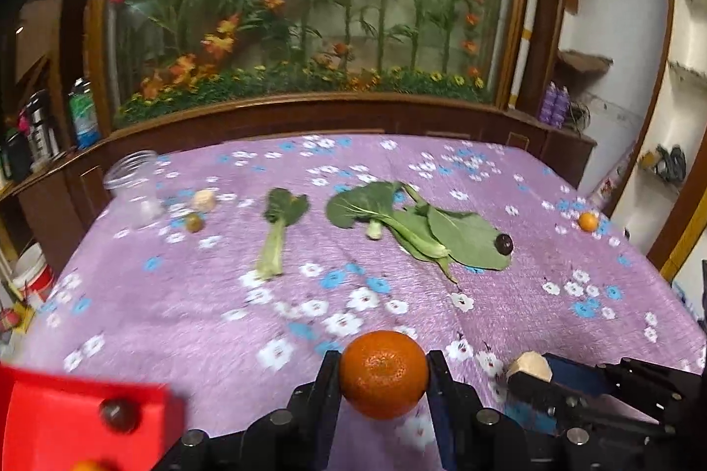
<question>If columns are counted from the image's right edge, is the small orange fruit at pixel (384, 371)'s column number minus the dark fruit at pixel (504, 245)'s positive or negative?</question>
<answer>Positive.</answer>
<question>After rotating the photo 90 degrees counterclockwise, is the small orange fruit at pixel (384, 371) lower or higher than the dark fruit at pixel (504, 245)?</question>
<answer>Lower.</answer>
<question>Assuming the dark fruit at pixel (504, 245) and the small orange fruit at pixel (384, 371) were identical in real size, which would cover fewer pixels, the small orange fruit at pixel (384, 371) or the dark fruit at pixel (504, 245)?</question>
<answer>The dark fruit.</answer>
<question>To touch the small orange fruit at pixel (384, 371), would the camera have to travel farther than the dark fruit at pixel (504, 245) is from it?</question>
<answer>No.</answer>
